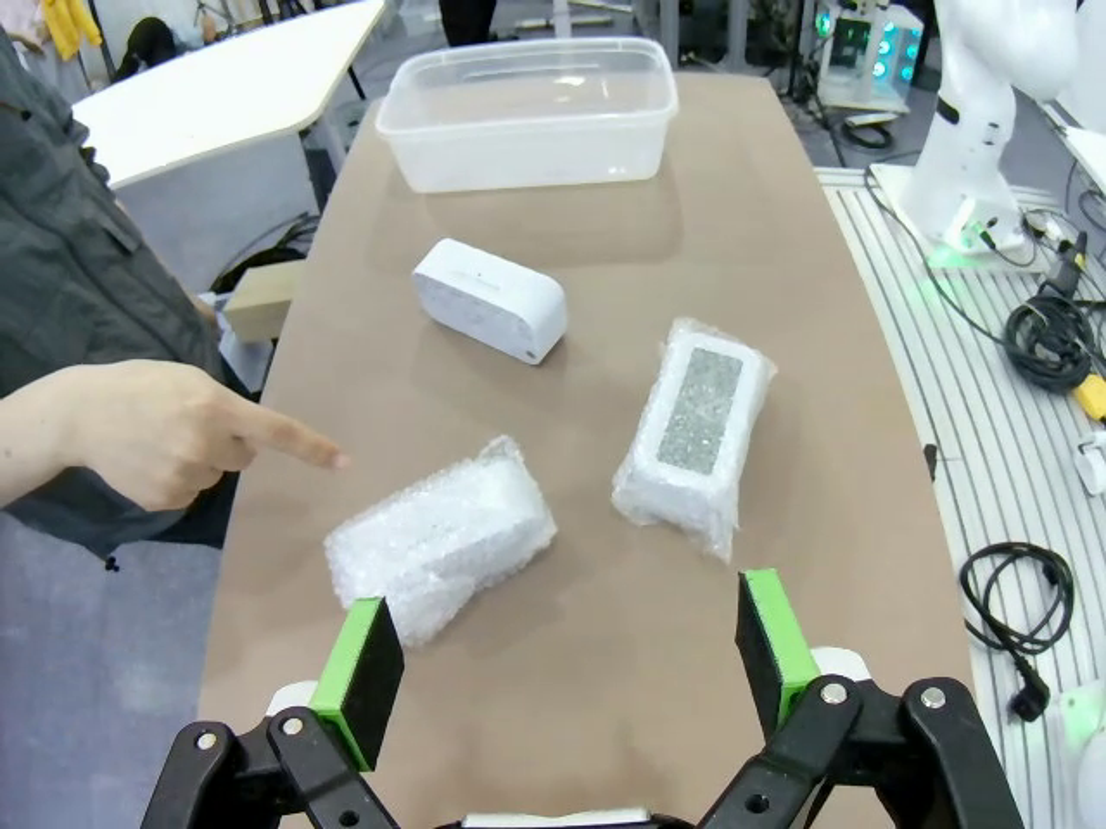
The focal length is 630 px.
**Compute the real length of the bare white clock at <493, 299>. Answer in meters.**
It measures roughly 0.142 m.

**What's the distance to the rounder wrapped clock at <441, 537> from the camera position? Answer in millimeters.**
Maybe 387 mm.

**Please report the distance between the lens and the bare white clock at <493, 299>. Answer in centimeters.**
Close to 50.2 cm.

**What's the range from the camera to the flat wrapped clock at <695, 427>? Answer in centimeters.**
Roughly 44.1 cm from the viewpoint.

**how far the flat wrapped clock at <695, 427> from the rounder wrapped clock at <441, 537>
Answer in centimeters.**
About 19.3 cm.

